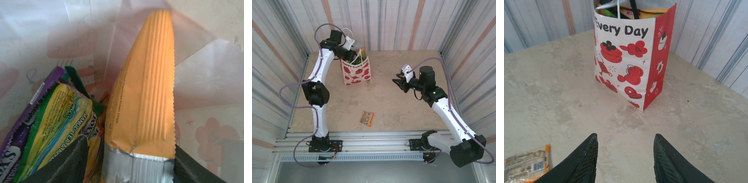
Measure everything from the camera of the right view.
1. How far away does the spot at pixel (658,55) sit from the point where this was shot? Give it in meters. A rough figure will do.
0.34m
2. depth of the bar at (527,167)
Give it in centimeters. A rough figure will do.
32cm
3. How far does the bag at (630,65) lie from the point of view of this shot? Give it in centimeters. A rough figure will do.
34cm
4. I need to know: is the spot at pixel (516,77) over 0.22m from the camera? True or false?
true
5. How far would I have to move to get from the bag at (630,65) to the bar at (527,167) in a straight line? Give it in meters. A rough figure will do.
0.31m
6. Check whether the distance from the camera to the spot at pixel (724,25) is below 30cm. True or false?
false
